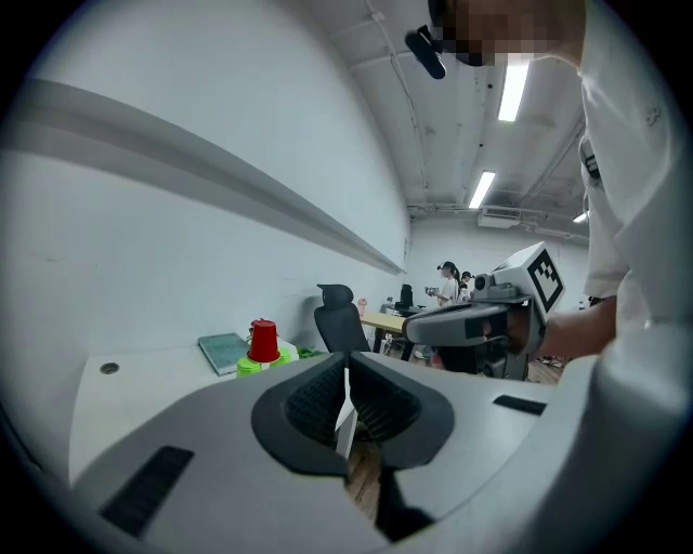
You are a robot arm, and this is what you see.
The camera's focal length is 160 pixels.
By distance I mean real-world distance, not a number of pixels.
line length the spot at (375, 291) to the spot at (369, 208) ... 4 feet
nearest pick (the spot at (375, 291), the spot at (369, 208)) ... the spot at (369, 208)
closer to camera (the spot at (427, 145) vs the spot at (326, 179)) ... the spot at (326, 179)
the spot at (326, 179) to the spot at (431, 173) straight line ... 9 feet
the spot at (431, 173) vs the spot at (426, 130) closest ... the spot at (426, 130)
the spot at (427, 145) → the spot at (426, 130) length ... 1 foot
